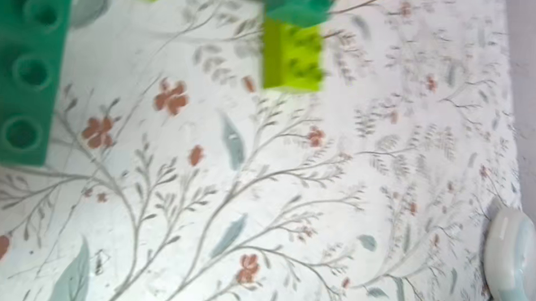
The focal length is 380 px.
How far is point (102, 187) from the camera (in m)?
0.154
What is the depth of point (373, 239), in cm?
28.5
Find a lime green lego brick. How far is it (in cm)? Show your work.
Position in the image: (290, 45)
Edge pixels: (263, 55), (319, 55)
Apparent span = 319 − 263 = 56 px
Real span ≈ 3.3 cm
Distance from the camera = focal length × real span ÷ apparent span = 380 × 3.3 ÷ 56 = 22.4 cm
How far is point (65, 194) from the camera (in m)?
0.145
